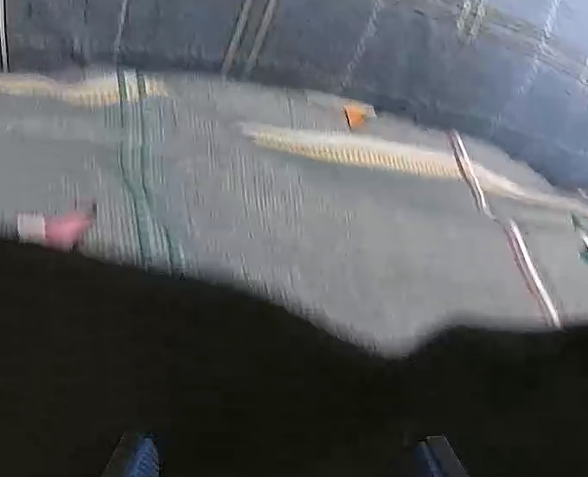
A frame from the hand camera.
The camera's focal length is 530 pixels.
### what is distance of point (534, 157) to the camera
18.4 inches

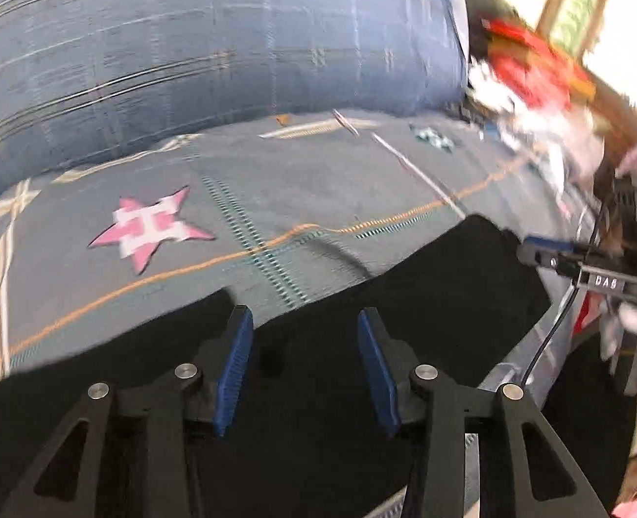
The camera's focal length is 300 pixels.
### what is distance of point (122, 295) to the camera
7.1 inches

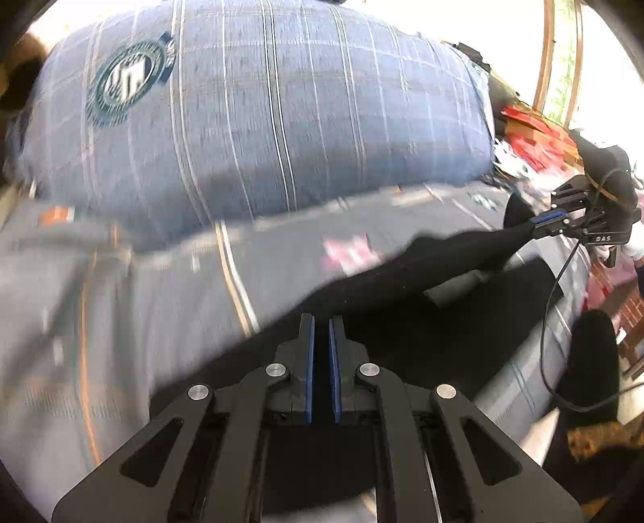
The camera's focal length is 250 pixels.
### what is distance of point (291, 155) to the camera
15.4 inches

